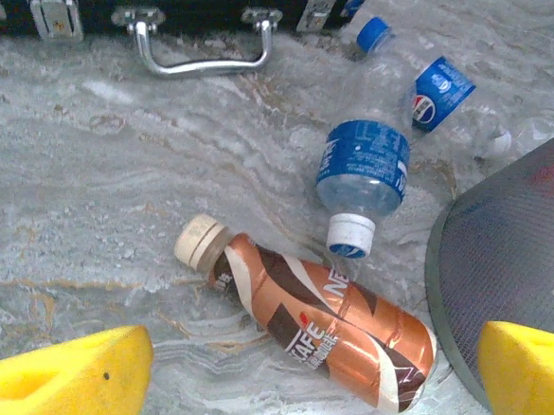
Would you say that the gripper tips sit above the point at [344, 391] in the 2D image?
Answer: Yes.
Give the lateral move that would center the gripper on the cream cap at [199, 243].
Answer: 6.6 cm left, approximately.
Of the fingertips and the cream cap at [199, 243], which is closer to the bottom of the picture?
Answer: The fingertips are closer to the bottom edge than the cream cap at [199, 243].
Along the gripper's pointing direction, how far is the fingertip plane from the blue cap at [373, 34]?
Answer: Close to 30.5 cm.
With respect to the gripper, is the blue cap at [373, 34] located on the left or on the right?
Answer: From what I can see, right.
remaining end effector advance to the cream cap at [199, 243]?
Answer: About 11.7 cm along the axis.
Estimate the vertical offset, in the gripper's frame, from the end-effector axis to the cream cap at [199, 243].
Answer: Move 4.2 cm down.
